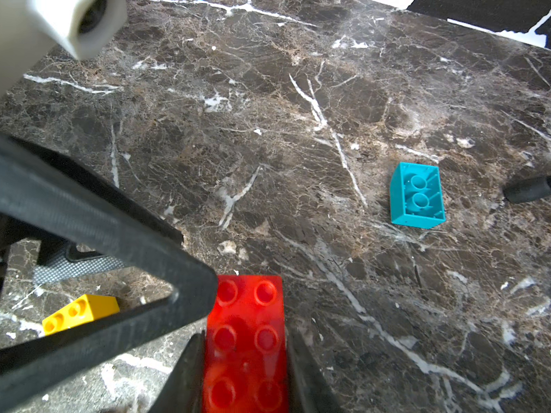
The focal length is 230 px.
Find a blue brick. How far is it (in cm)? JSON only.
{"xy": [415, 188], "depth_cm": 19.7}
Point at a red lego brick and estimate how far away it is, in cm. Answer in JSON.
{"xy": [246, 337], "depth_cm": 8.7}
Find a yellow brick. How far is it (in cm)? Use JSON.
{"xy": [92, 307], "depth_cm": 16.1}
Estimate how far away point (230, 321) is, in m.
0.090
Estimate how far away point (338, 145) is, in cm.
24.0
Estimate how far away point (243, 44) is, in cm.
29.7
